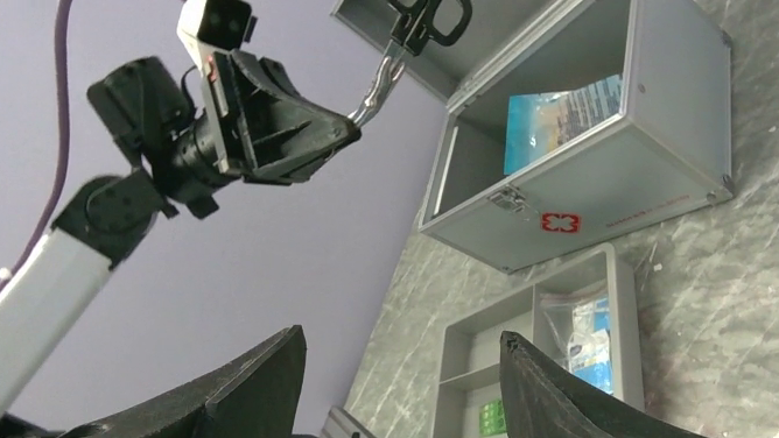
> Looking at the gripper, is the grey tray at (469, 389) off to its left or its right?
Right
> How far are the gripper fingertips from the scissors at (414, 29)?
About 24.1 cm
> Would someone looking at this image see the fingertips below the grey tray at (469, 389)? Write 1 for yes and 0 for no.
0
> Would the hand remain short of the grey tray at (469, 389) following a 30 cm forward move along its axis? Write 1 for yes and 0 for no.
0
